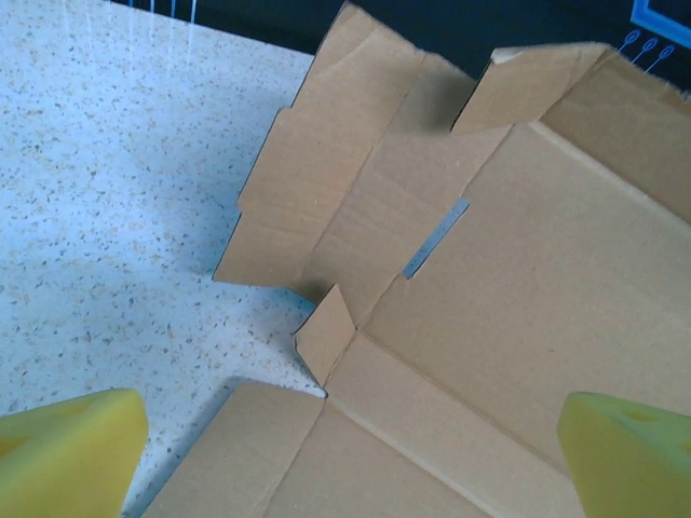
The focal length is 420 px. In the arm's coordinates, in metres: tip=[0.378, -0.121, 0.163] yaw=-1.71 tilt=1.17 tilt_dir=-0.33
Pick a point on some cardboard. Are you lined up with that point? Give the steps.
Cardboard: pixel (553, 294)
Spot straight below the gripper: (228, 499)
Offset right in the image ≈ 0.142 m
Offset up in the image ≈ 0.097 m
Image right, in the arm's axes = (cos(yaw), sin(yaw)) = (cos(-1.71), sin(-1.71)) = (-0.139, -0.990)
Image up, in the arm's axes = (-sin(yaw), cos(yaw)) = (0.990, -0.139)
Move = offset right × image right + offset up × image up = 0.142 × (-0.139, -0.990) + 0.097 × (0.990, -0.139) = (0.076, -0.154) m
New position = tip + move = (0.378, -0.121) + (0.076, -0.154) = (0.454, -0.275) m
Length of the move = √(0.076² + (-0.154)²) = 0.172 m
Lined up (within 0.02 m)? 0.172 ≥ 0.02, so no
